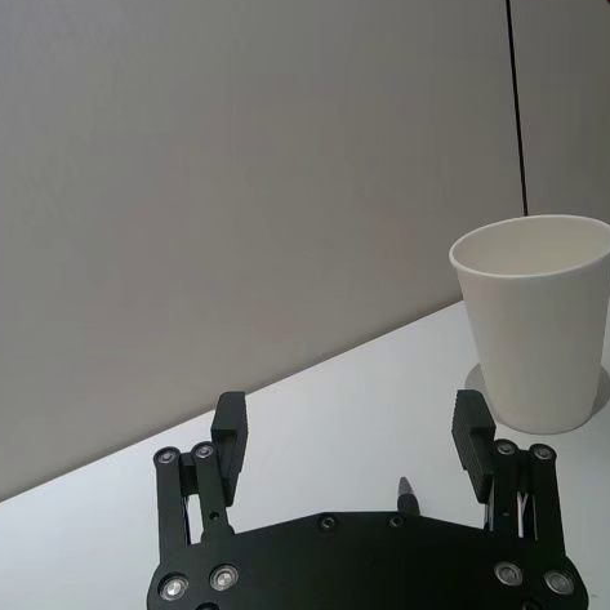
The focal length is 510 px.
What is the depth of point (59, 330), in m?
0.36
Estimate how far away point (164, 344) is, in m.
0.39
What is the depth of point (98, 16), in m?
0.30
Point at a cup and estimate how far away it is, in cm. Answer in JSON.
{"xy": [538, 320], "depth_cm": 25.9}
